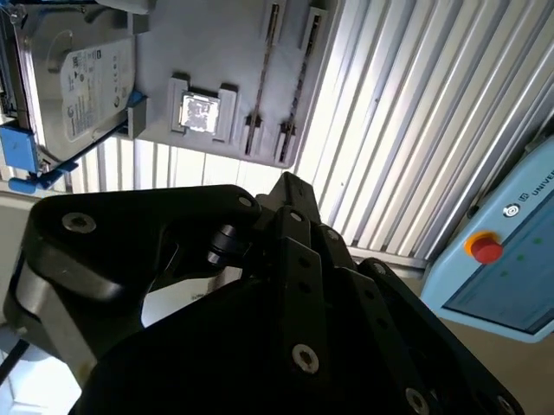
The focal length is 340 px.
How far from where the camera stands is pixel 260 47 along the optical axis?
0.311m

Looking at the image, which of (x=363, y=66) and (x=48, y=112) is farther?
(x=363, y=66)

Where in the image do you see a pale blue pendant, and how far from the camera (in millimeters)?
[511, 277], 420 millimeters

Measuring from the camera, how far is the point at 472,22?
0.305 m

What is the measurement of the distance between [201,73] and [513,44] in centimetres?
29.2

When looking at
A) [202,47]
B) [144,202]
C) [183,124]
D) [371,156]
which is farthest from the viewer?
[371,156]

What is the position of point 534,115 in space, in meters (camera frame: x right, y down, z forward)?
(0.266, -0.094, 0.348)

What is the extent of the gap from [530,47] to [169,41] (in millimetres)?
333

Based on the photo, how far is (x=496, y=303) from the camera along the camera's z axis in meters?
0.446

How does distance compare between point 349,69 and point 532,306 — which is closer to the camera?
point 349,69

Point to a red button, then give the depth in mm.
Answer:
(486, 248), 370 mm

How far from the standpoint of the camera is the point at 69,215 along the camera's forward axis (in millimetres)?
78

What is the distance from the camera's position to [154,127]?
35.3 centimetres

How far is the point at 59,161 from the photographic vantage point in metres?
0.234

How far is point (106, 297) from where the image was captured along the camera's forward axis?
0.233 ft

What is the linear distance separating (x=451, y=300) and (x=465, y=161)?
186 millimetres

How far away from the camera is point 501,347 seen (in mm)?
535

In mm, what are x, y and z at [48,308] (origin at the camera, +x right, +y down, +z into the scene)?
(-49, 22, 73)

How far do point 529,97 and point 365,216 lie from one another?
0.205m
